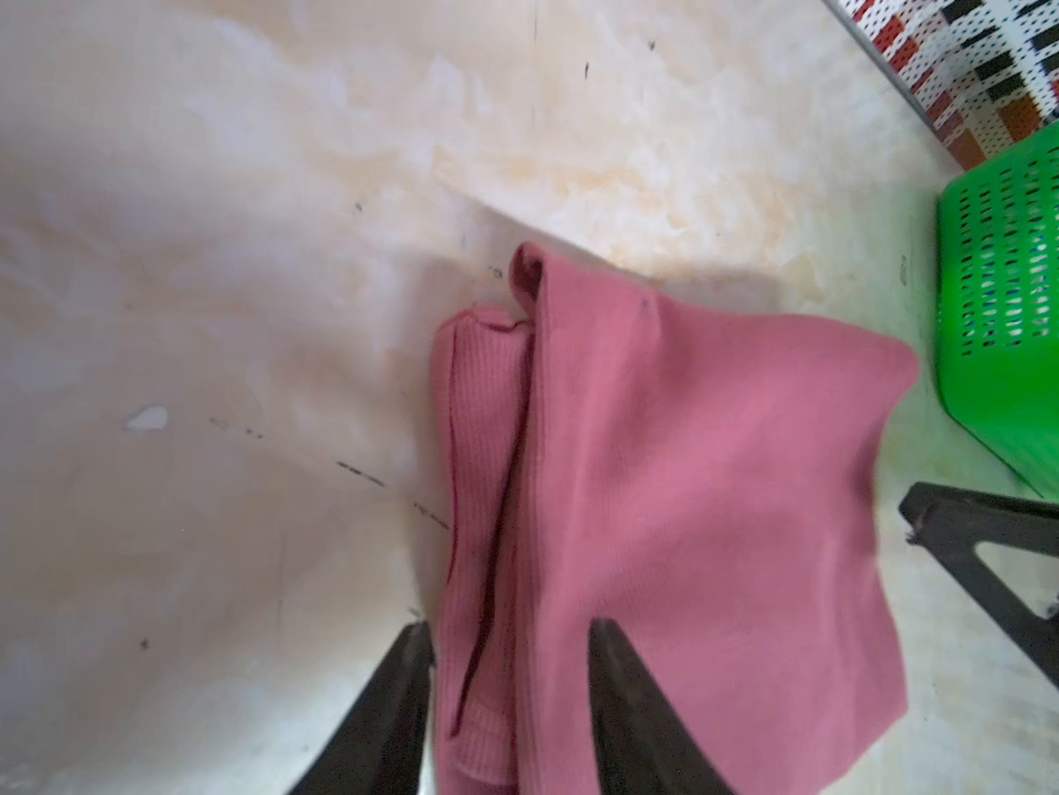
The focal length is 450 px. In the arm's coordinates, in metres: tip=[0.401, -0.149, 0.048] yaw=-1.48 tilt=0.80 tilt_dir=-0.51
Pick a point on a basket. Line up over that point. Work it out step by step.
Basket: pixel (1036, 302)
Where the gripper would land: (444, 612)
Offset right in the picture ~ 0.383 m
Offset up in the picture ~ 0.136 m
Picture right, in the arm's axes = (cos(yaw), sin(yaw)) = (cos(-1.48), sin(-1.48)) = (0.091, -0.996)
Picture up, in the arm's axes = (-sin(yaw), cos(yaw)) = (0.996, 0.091)
Move = offset right * picture right + offset up * picture up = 0.383 * (0.091, -0.996) + 0.136 * (0.996, 0.091) = (0.170, -0.369) m
Goal = tip + move = (0.401, -0.149) + (0.170, -0.369) = (0.571, -0.518) m
Distance to move = sqrt(0.170**2 + (-0.369)**2) = 0.406 m
Lined up to begin with (within 0.02 m)? 0.406 >= 0.02, so no
